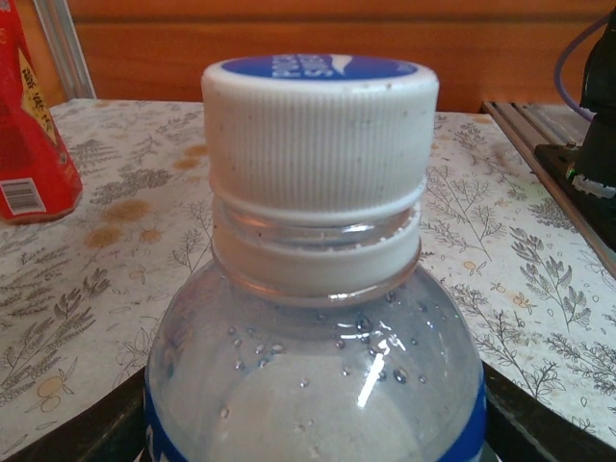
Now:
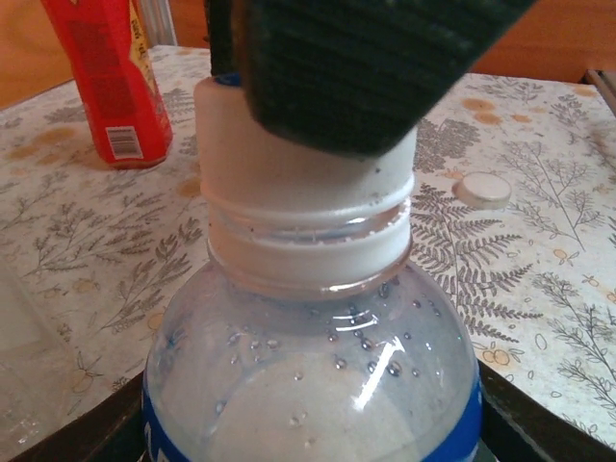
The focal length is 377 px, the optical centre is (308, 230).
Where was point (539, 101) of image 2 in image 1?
[444, 130]
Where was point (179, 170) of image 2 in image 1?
[88, 221]
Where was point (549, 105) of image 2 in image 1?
[452, 133]
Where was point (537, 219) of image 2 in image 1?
[447, 236]
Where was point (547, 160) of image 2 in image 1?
[453, 181]
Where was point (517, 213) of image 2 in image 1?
[429, 231]
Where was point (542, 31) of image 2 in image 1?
[439, 70]
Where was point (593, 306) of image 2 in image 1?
[501, 311]
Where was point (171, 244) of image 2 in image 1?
[74, 299]
